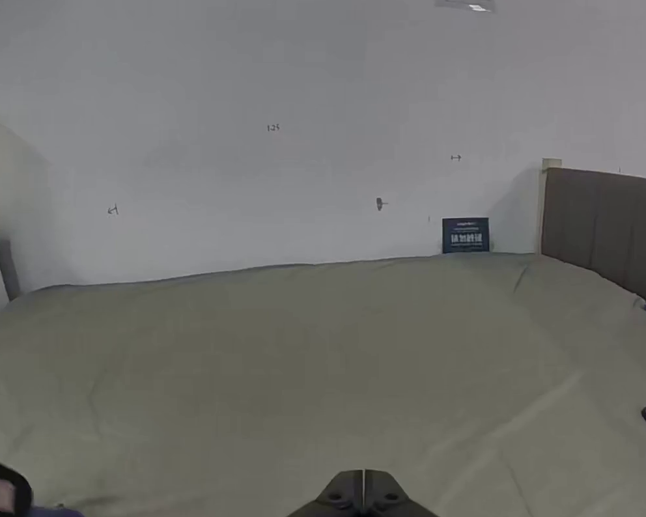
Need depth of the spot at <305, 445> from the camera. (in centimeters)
40.3 centimeters
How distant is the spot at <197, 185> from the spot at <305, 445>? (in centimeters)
103.9 centimeters
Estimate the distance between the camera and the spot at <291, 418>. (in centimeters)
45.6 centimeters
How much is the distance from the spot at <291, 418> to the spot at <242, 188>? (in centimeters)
92.3 centimeters
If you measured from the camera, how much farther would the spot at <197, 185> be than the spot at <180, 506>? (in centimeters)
91.4 centimeters
